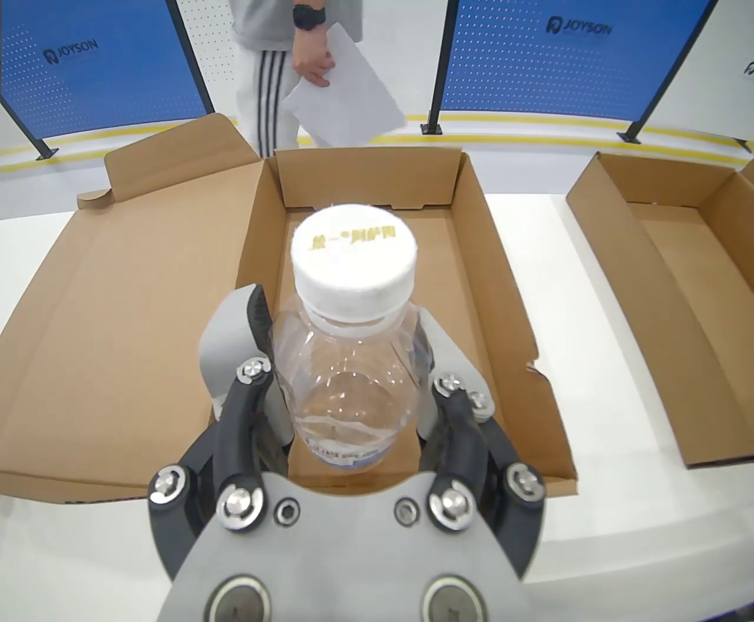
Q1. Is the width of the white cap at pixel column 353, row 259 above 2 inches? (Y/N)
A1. N

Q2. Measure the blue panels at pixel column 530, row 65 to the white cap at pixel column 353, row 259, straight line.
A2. approximately 94.7 inches

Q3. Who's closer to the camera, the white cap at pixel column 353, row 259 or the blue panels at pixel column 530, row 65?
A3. the white cap

